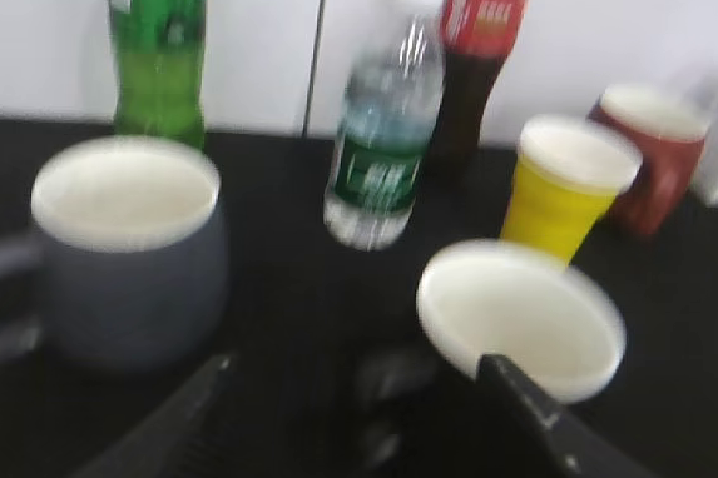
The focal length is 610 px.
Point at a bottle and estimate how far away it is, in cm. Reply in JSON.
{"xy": [392, 96], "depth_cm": 35.1}
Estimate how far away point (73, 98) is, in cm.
47.3
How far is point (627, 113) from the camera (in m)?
0.49
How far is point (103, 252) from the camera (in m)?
0.24
